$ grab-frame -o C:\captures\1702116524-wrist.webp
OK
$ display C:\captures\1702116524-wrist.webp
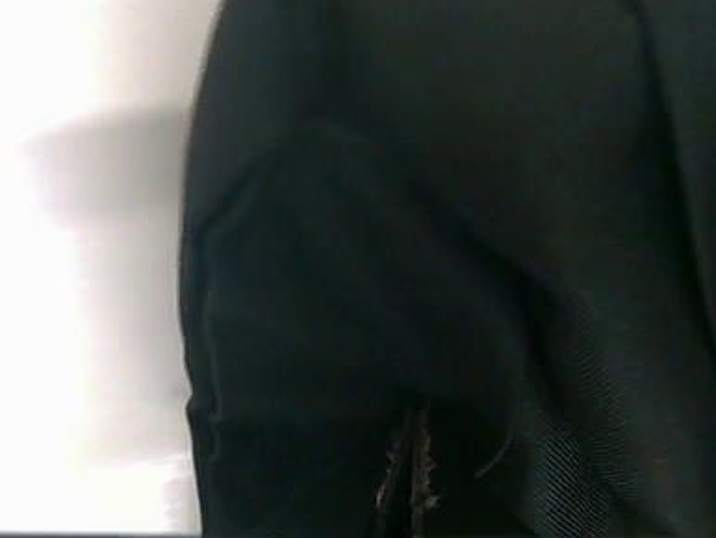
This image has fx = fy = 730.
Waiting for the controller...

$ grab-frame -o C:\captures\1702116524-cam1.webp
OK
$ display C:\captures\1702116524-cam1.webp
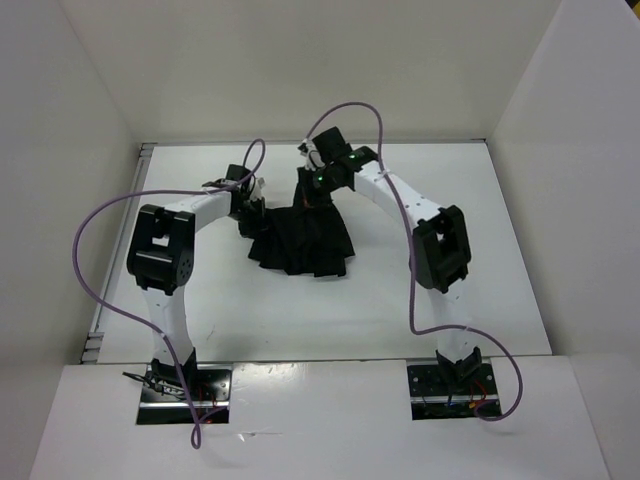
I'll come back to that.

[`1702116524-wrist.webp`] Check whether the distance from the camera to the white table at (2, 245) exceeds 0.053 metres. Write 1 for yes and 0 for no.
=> 1
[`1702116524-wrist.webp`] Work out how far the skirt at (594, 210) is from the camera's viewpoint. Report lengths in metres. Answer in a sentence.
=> It's 0.125 metres away.
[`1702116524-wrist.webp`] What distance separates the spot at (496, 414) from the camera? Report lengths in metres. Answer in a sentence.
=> I'd say 0.130 metres.
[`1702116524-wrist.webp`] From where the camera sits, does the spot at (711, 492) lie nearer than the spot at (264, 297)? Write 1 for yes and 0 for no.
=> 0
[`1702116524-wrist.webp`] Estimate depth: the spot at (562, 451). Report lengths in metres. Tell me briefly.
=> Looks like 0.136 metres.
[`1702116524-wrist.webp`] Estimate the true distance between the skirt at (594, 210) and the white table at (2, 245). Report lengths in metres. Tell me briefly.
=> Approximately 0.093 metres.
